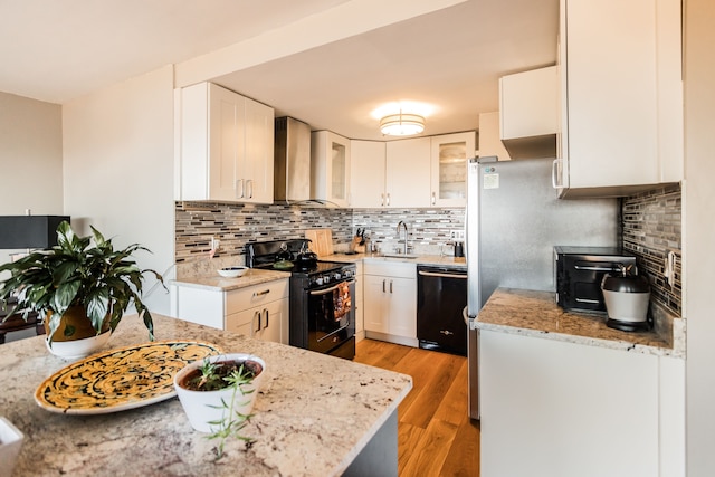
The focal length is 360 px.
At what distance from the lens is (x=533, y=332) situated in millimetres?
1380

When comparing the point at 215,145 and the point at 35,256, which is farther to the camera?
the point at 215,145

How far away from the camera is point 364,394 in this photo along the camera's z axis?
2.83 feet

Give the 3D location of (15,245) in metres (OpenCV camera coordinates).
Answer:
(-2.59, 0.05, 2.75)

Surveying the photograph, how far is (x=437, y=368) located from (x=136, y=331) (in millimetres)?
2450

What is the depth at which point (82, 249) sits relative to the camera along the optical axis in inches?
41.9

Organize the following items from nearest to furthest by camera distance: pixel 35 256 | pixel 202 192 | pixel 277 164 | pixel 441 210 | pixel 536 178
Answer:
pixel 35 256
pixel 536 178
pixel 202 192
pixel 277 164
pixel 441 210

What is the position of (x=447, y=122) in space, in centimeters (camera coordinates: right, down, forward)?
(85, -109, 341)

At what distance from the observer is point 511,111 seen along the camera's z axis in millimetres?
2154

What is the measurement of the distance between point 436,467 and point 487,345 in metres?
0.85

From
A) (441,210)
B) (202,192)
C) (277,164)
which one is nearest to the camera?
(202,192)

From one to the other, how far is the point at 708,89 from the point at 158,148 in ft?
9.94

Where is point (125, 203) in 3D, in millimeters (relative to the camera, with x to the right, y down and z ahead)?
(-1842, -275, 2883)

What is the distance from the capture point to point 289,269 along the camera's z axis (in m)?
3.11

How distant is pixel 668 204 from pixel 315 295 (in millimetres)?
2233

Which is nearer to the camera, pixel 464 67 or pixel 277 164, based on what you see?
pixel 464 67

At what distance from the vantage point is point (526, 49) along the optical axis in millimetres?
1980

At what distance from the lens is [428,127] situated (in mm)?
3609

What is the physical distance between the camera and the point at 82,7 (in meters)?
1.85

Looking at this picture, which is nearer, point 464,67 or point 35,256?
point 35,256

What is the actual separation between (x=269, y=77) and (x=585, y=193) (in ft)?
6.44

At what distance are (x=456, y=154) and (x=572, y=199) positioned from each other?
192cm

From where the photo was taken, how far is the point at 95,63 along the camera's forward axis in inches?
99.1
